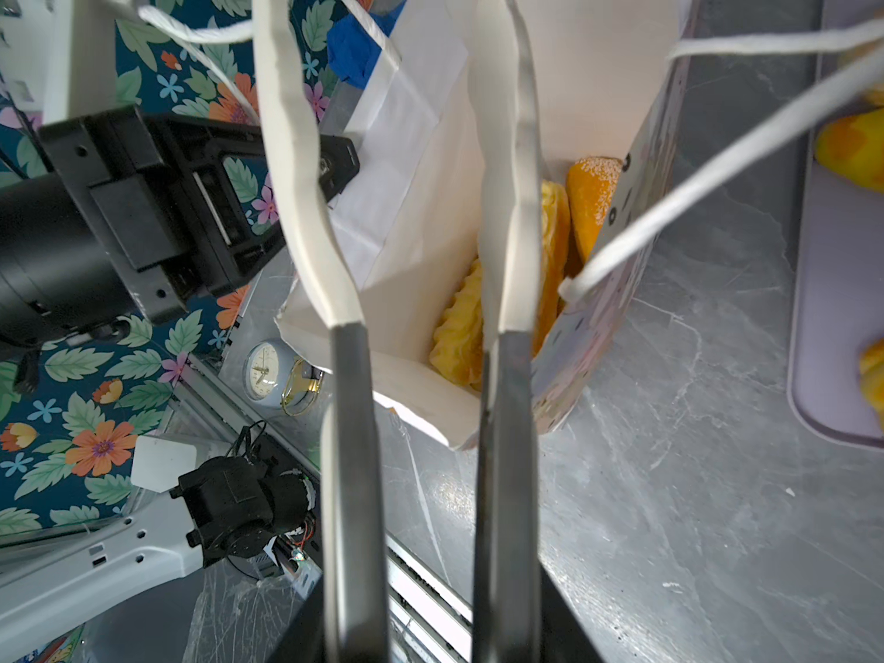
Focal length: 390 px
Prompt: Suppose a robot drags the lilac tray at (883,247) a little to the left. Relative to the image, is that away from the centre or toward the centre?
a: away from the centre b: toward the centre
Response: b

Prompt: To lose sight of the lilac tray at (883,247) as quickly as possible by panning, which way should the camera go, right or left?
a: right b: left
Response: b

